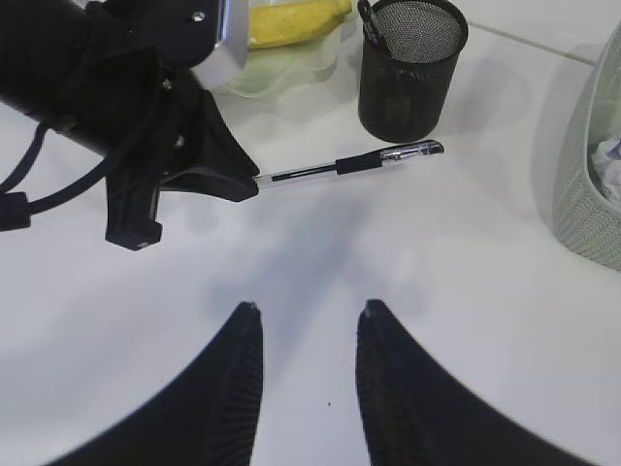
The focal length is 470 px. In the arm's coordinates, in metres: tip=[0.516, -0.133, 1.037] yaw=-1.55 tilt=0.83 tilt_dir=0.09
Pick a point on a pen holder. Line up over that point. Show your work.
Pen holder: pixel (407, 68)
Where the gripper would land: (327, 380)
Gap right in the image ≈ 0.068 m
Gap up in the image ≈ 0.220 m
Image right, in the arm's axes = (cos(yaw), sin(yaw)) = (cos(-1.55), sin(-1.55)) = (0.021, -1.000)
Image up, in the arm's axes = (-sin(yaw), cos(yaw)) = (1.000, 0.021)
Move = gap right · image right + gap up · image up = 0.068 · (0.021, -1.000) + 0.220 · (1.000, 0.021) = (0.221, -0.063) m
Goal = tip + move = (0.516, -0.133) + (0.221, -0.063) = (0.737, -0.196) m
Distance to move = √(0.221² + (-0.063)²) = 0.230 m
Lined up already (within 0.02 m)? 0.230 ≥ 0.02, so no
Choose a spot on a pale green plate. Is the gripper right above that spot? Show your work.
Pale green plate: pixel (290, 64)
Where the gripper would land: (327, 380)
Gap right in the image ≈ -0.031 m
Gap up in the image ≈ 0.318 m
Image right, in the arm's axes = (cos(yaw), sin(yaw)) = (cos(-1.55), sin(-1.55)) = (0.021, -1.000)
Image up, in the arm's axes = (-sin(yaw), cos(yaw)) = (1.000, 0.021)
Move = gap right · image right + gap up · image up = -0.031 · (0.021, -1.000) + 0.318 · (1.000, 0.021) = (0.317, 0.038) m
Goal = tip + move = (0.516, -0.133) + (0.317, 0.038) = (0.833, -0.095) m
Distance to move = √(0.317² + 0.038²) = 0.319 m
Lined up (within 0.02 m)? 0.319 ≥ 0.02, so no
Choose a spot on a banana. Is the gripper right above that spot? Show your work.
Banana: pixel (290, 22)
Where the gripper would land: (327, 380)
Gap right in the image ≈ -0.028 m
Gap up in the image ≈ 0.340 m
Image right, in the arm's axes = (cos(yaw), sin(yaw)) = (cos(-1.55), sin(-1.55)) = (0.021, -1.000)
Image up, in the arm's axes = (-sin(yaw), cos(yaw)) = (1.000, 0.021)
Move = gap right · image right + gap up · image up = -0.028 · (0.021, -1.000) + 0.340 · (1.000, 0.021) = (0.339, 0.035) m
Goal = tip + move = (0.516, -0.133) + (0.339, 0.035) = (0.855, -0.098) m
Distance to move = √(0.339² + 0.035²) = 0.341 m
Lined up (within 0.02 m)? 0.341 ≥ 0.02, so no
